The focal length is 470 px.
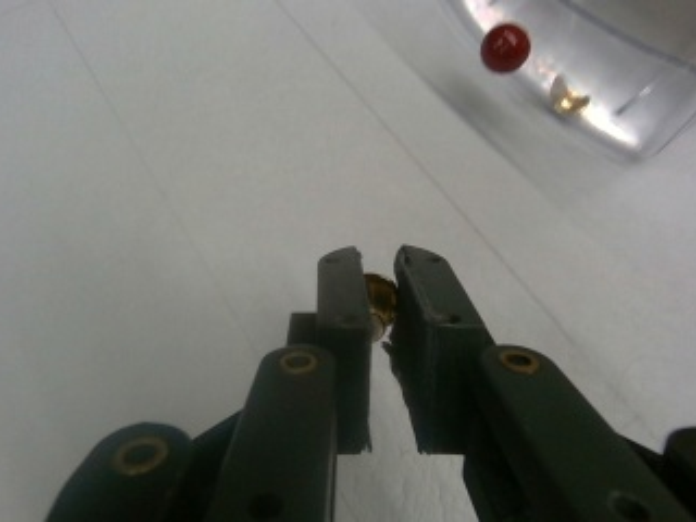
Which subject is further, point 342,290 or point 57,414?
point 57,414

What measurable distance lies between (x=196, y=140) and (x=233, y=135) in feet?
0.052

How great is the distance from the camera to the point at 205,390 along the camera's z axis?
0.530 feet

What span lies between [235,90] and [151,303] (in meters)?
0.100

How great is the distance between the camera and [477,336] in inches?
3.04

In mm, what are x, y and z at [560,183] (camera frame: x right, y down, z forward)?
(82, -30, 185)

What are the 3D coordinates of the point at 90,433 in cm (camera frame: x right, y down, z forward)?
(-8.8, 5.9, 15.8)

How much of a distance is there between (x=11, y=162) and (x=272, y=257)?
0.408 feet

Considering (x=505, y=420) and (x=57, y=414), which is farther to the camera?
(x=57, y=414)

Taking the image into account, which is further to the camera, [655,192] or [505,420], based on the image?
[655,192]

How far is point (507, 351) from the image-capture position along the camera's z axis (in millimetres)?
75

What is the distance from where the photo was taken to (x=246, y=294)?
17.3 cm

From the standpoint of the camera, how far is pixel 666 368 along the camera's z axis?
0.159 metres

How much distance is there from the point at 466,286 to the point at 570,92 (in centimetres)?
9.8

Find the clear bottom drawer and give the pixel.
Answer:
(627, 98)

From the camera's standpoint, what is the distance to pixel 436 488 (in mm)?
148

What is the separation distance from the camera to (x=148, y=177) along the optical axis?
0.631 ft

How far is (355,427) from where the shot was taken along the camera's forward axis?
0.080 m
